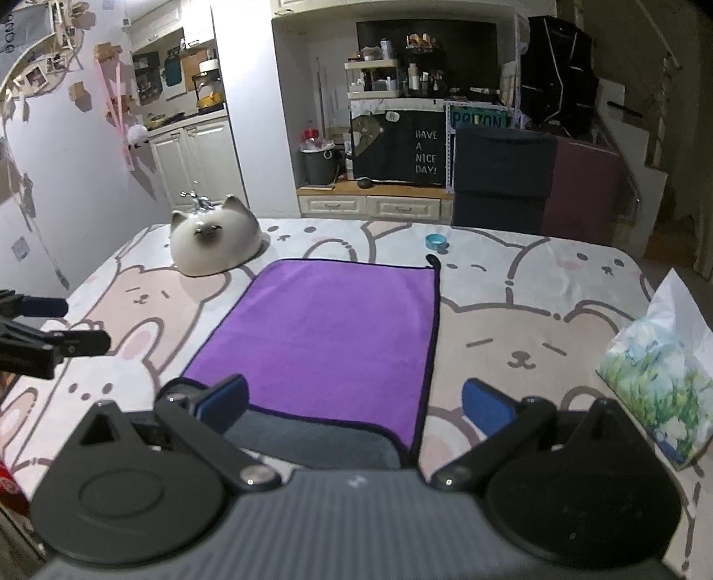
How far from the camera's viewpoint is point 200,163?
2.277m

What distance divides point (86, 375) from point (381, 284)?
1.618 feet

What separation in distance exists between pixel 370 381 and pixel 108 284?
0.614 m

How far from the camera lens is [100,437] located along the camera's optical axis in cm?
6.7

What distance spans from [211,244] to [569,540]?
1.929ft

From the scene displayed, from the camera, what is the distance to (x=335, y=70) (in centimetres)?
200.8

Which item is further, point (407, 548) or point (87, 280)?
point (87, 280)

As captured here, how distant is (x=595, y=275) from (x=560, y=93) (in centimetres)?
157.3

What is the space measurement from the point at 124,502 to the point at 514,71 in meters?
2.157

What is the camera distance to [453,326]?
417 mm

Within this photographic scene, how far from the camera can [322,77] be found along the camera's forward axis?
204.7 centimetres

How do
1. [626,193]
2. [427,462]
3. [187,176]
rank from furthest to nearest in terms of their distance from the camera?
1. [187,176]
2. [626,193]
3. [427,462]

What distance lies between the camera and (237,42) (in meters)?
1.568

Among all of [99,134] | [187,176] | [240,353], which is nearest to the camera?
[240,353]

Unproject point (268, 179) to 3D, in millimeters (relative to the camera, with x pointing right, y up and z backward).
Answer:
(-639, 905, -2238)

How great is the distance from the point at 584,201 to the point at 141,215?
2.205 metres

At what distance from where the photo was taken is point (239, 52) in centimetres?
162.1

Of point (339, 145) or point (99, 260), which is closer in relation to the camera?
point (99, 260)

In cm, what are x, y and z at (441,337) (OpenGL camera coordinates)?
(10.6, -4.3, -40.4)

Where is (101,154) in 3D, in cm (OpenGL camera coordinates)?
(-89.1, 52.2, -81.3)

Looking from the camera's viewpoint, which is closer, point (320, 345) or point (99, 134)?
point (320, 345)

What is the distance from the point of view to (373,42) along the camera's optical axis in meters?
1.768

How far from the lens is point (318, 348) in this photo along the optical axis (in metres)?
0.404
